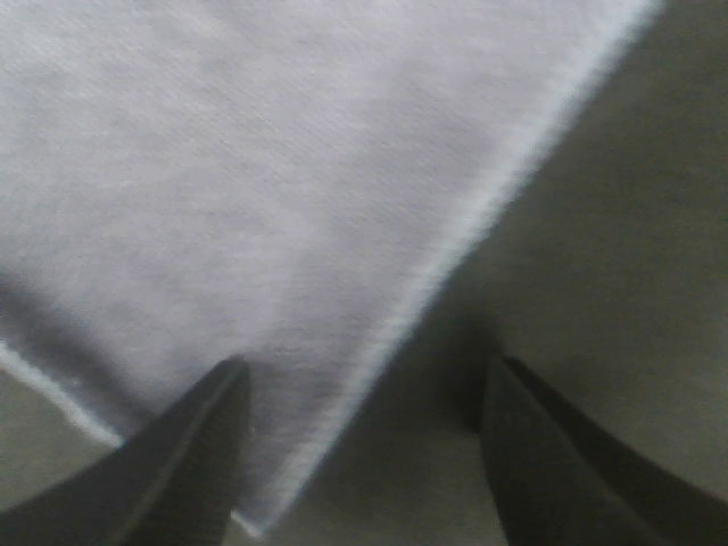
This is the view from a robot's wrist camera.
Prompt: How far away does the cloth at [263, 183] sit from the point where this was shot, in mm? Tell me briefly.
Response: The camera is separated from the cloth at [263, 183] by 118 mm.

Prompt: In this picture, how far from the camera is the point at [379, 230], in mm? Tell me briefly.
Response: The distance from the camera to the point at [379, 230] is 118 mm.

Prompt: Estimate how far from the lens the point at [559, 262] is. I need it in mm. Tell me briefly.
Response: The distance from the camera to the point at [559, 262] is 117 mm.

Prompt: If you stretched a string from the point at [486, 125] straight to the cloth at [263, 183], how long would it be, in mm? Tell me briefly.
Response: The estimated distance from the cloth at [263, 183] to the point at [486, 125] is 47 mm.

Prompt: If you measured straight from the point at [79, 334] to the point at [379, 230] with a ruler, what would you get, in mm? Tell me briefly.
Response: Going straight from the point at [79, 334] to the point at [379, 230] covers 71 mm.

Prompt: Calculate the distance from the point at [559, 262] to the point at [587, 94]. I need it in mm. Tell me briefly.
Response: The point at [559, 262] and the point at [587, 94] are 33 mm apart.

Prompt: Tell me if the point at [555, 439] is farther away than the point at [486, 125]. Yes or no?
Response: no

